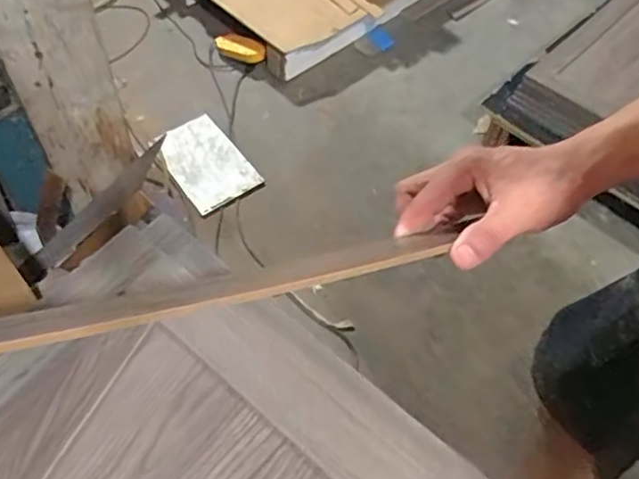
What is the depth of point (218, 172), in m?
1.612
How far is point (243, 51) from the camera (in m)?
1.806
